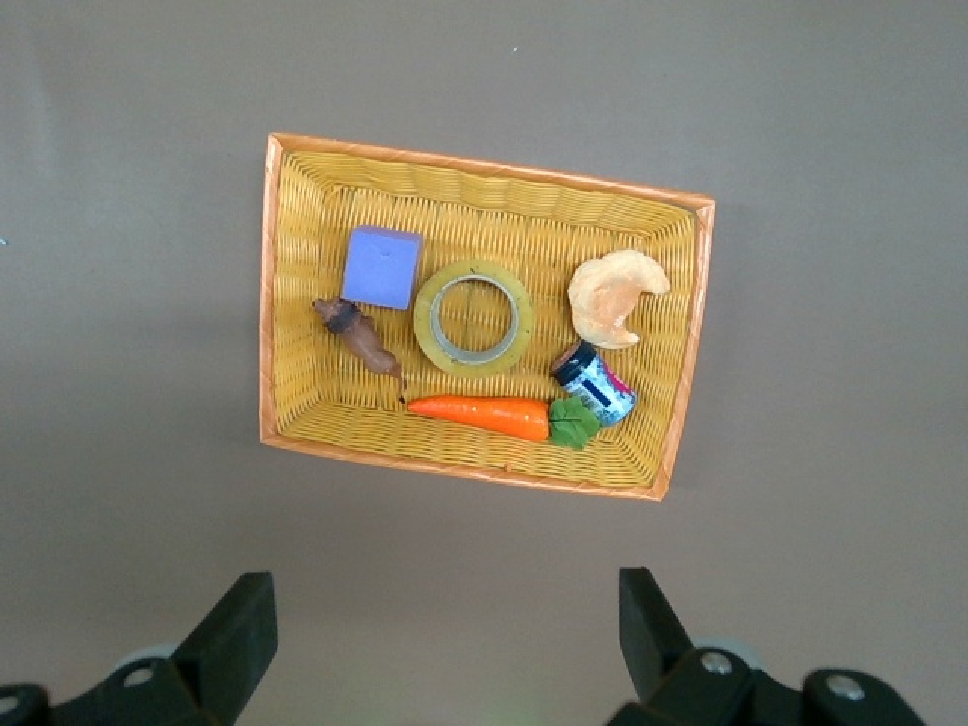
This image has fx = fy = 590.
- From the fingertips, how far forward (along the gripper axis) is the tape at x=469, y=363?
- roughly 411mm
